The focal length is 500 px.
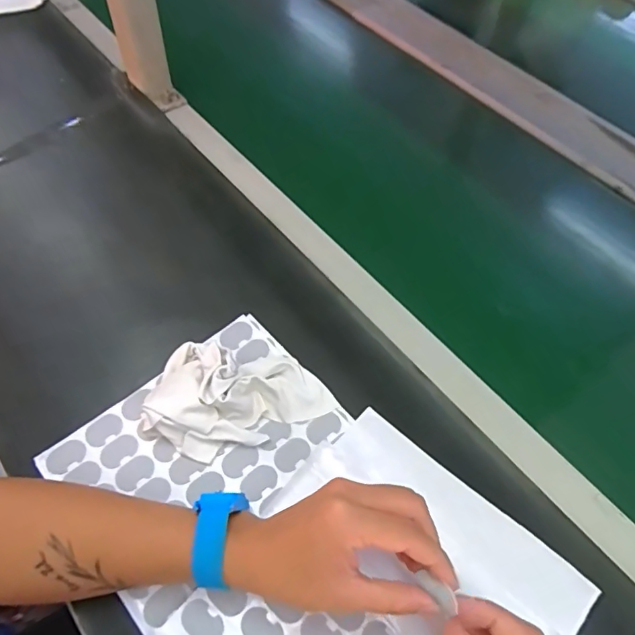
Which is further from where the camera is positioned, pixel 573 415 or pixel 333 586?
pixel 573 415

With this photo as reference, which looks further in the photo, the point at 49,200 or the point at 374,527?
the point at 49,200

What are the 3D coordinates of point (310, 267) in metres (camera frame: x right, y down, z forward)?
(-0.007, -0.047, 0.475)

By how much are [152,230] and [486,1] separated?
1296 millimetres

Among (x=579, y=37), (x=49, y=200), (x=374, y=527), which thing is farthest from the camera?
(x=579, y=37)

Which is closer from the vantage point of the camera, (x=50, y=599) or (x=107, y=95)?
(x=50, y=599)

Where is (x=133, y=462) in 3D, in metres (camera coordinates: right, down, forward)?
(-0.140, 0.110, 0.371)

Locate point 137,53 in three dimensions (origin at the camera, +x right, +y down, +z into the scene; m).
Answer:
(-0.202, -0.295, 0.571)

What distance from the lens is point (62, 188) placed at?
1.763 feet

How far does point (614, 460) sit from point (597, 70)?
96.0 cm

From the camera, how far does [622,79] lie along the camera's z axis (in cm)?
104.2

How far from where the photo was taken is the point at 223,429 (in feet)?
1.222

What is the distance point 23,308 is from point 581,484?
481 mm

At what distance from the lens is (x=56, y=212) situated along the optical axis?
51.6cm

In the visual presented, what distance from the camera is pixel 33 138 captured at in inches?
22.81

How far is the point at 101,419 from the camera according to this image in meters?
0.387

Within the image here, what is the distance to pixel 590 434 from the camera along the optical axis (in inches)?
16.38

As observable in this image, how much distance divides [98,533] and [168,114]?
478mm

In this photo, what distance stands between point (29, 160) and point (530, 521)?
60.8cm

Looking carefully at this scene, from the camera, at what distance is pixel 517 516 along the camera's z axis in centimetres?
35.1

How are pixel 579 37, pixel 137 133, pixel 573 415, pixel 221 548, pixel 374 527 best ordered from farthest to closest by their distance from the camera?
pixel 579 37
pixel 137 133
pixel 573 415
pixel 221 548
pixel 374 527

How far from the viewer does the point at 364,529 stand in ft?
0.862

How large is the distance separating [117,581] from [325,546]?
135mm
